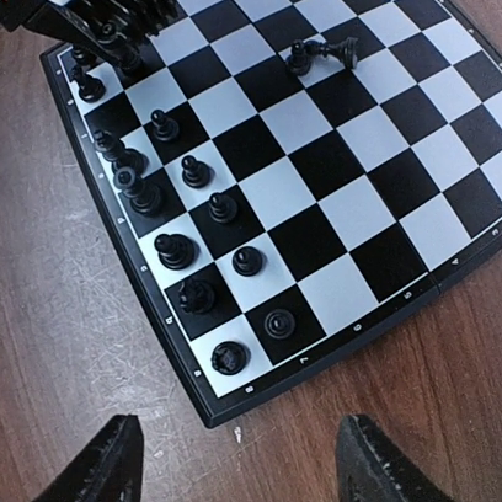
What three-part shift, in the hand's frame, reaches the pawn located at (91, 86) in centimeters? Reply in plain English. To get to the pawn located at (91, 86): 9.3 centimeters to the left, 6.3 centimeters up and 20.0 centimeters forward.
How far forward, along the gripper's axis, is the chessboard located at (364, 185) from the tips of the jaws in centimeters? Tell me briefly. 14.6 centimeters.
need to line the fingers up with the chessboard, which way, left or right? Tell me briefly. Hmm, right.
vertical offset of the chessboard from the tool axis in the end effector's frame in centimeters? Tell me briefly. It's 1.4 centimeters up.
